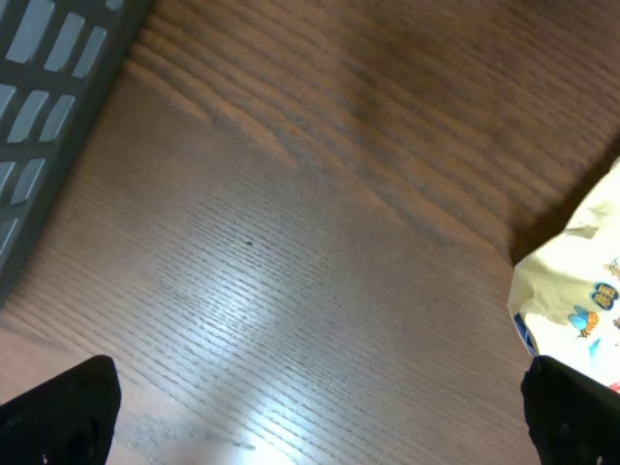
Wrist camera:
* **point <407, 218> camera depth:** 9.9 in
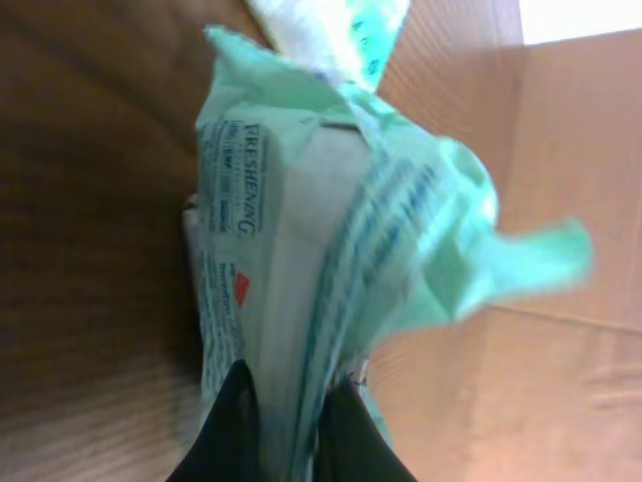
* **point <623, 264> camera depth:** 21.3 in
